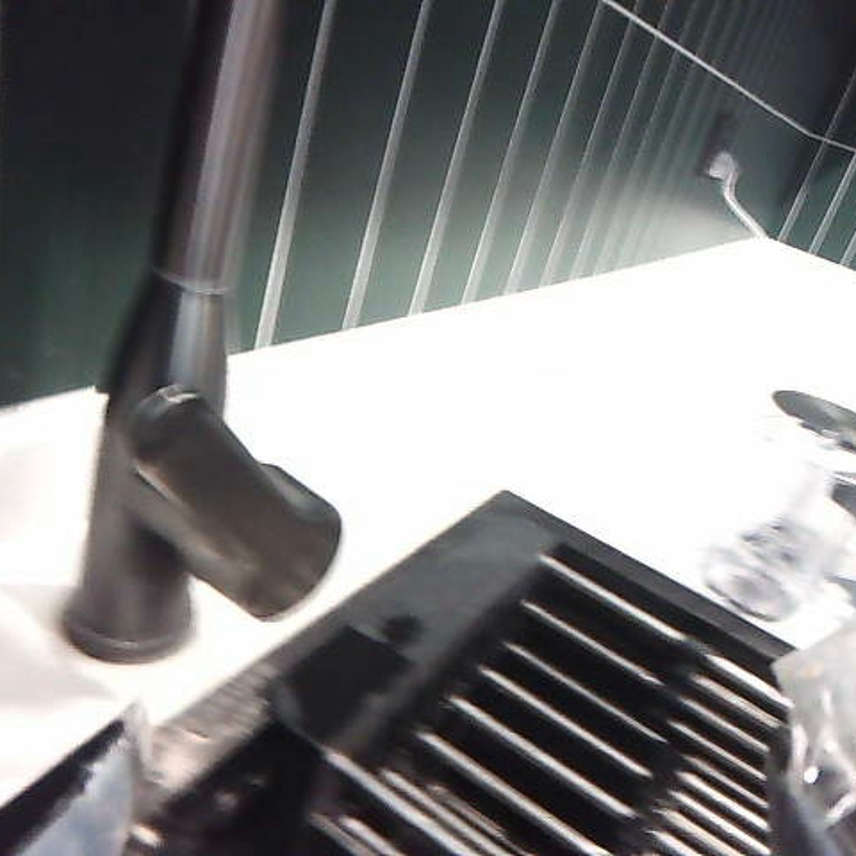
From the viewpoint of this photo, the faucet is 0.212 m away.
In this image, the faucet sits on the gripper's left.
